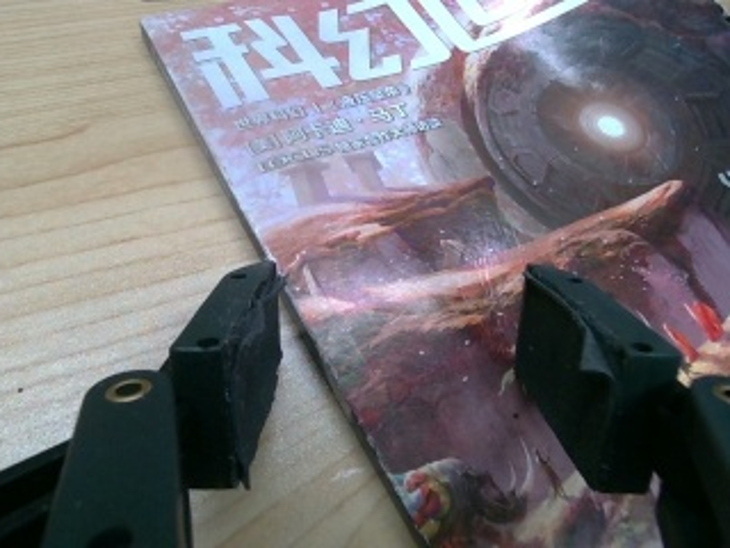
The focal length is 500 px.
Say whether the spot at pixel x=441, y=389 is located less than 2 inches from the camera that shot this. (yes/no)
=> no
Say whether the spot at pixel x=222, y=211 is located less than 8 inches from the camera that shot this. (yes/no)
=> yes
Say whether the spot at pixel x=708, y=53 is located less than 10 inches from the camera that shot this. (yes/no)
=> yes
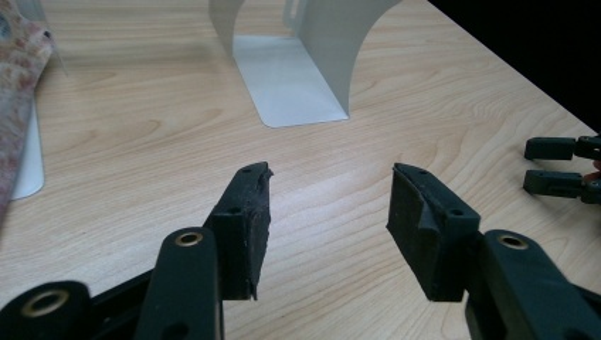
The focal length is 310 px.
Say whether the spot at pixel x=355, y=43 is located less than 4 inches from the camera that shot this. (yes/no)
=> no
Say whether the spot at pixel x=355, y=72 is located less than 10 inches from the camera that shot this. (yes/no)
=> no
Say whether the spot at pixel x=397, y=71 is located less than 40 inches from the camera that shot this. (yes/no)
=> yes
